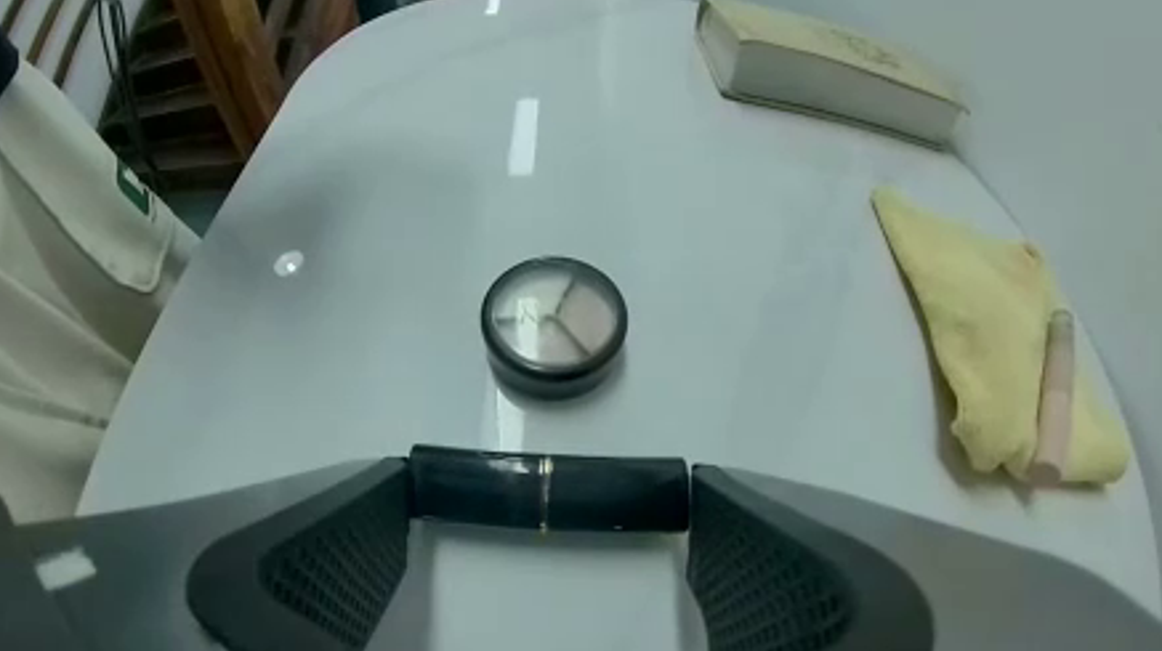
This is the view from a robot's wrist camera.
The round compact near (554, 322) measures 2 inches across.
